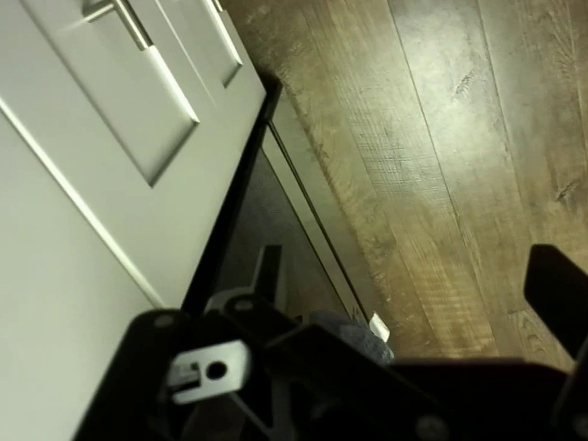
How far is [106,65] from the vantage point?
0.339m

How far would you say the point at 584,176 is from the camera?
0.954 meters

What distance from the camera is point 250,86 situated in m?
0.697

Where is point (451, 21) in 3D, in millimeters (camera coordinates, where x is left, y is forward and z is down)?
(-288, 807, -366)

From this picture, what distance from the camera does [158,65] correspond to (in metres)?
0.423

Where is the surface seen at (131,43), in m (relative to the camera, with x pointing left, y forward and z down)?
(0.135, 0.385, -0.148)

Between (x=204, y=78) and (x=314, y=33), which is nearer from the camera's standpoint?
(x=204, y=78)

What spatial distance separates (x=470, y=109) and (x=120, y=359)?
91.9cm

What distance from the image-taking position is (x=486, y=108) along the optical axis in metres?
0.885

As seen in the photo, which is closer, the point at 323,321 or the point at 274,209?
the point at 323,321

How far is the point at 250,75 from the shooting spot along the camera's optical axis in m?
0.725

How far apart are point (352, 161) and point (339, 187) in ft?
0.223

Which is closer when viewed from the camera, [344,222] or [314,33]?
[314,33]

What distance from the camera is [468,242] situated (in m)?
1.050

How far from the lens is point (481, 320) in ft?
3.837

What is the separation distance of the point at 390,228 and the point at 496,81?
38.2 cm

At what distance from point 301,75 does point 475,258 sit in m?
0.604
